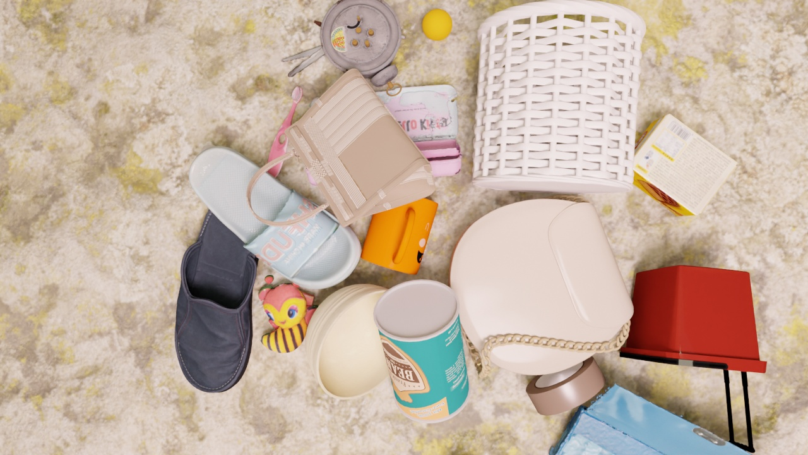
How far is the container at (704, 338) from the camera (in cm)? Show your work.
Edge pixels: (739, 270), (740, 448)
True size ≈ 21.0 cm
Size in the image = √((740 − 739)² + (448 − 270)²) = 178 px
Focal length ≈ 580 px
Distance = focal length × true size / size in the image = 580 × 21.0 / 178 = 68.4 cm
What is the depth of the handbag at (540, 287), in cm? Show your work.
Edge pixels: (450, 286), (625, 286)
True size ≈ 21.9 cm
Size in the image = 625 − 450 = 175 px
Distance = focal length × true size / size in the image = 580 × 21.9 / 175 = 72.6 cm
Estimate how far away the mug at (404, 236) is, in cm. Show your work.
Edge pixels: (425, 198), (402, 272)
True size ≈ 9.9 cm
Size in the image = √((425 − 402)² + (272 − 198)²) = 77 px
Distance = focal length × true size / size in the image = 580 × 9.9 / 77 = 74.6 cm
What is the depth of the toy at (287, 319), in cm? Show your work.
Edge pixels: (272, 275), (272, 351)
True size ≈ 10.1 cm
Size in the image = 351 − 275 = 76 px
Distance = focal length × true size / size in the image = 580 × 10.1 / 76 = 77.1 cm
